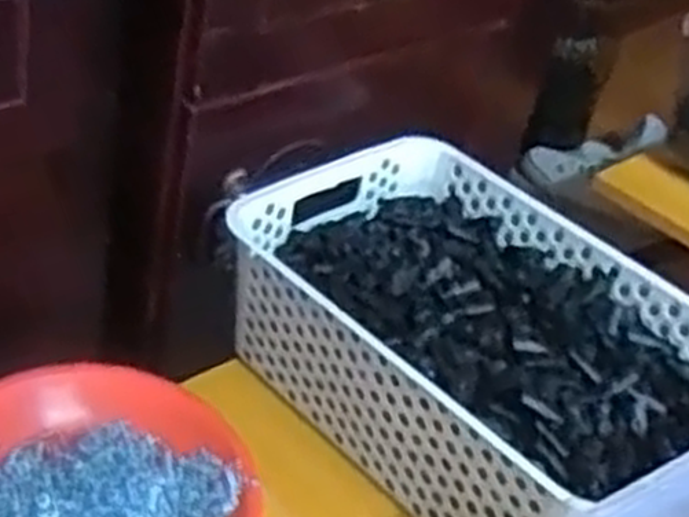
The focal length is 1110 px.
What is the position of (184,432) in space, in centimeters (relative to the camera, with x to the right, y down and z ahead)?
(-9.7, 10.6, 67.0)

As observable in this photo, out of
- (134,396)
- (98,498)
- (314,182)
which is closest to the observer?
(98,498)

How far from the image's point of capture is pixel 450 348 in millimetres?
679

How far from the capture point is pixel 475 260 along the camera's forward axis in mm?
758

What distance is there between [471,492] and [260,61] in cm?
30.0

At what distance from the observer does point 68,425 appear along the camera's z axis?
2.170 feet

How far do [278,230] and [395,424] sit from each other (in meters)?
0.165

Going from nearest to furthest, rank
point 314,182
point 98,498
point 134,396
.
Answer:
point 98,498, point 134,396, point 314,182

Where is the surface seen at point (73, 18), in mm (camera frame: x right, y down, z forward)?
(-157, -140, 629)

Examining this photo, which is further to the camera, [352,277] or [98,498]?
[352,277]

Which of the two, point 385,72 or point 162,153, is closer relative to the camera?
point 162,153

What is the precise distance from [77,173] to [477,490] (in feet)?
1.068

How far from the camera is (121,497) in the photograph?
1.993 ft

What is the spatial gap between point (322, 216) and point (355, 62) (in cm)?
11.2

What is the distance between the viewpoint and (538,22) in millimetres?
935

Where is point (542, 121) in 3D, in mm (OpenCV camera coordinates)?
(327, -229, 1909)

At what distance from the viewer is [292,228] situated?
752mm

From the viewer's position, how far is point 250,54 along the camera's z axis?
707 mm

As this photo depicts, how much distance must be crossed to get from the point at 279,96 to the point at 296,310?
16.3 cm

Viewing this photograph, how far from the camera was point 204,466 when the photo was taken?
64.8 centimetres

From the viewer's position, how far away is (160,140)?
0.705m

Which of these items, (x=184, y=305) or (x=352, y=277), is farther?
(x=184, y=305)

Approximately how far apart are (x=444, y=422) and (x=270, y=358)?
0.481ft
